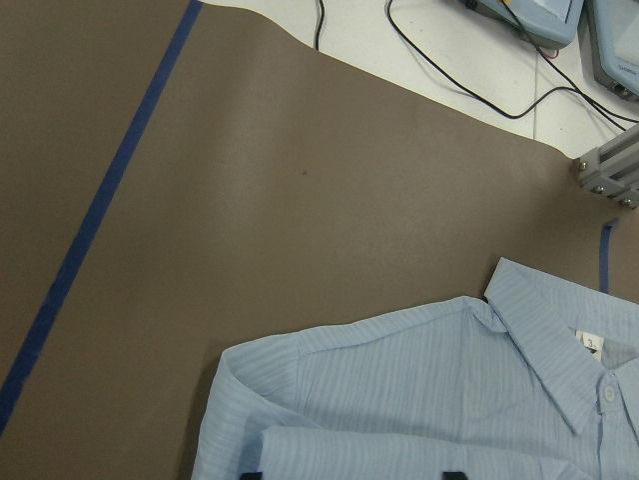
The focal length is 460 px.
Work out how far pixel (335, 203) is from the camera's viewpoint. (in centimeters) Round it. -> about 35 cm
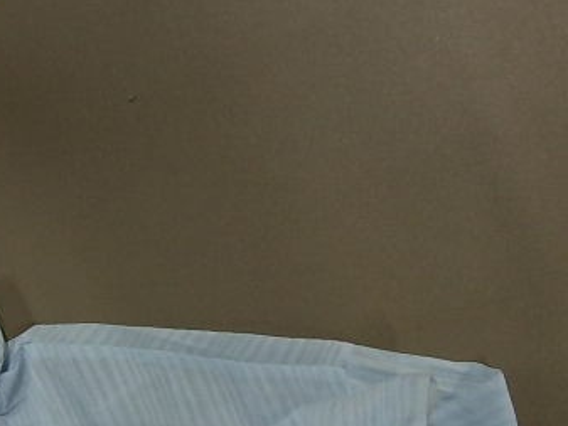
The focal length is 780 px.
Work out how far pixel (464, 420) is from the camera's viewpoint. (in centimeters) Round it. -> about 30 cm
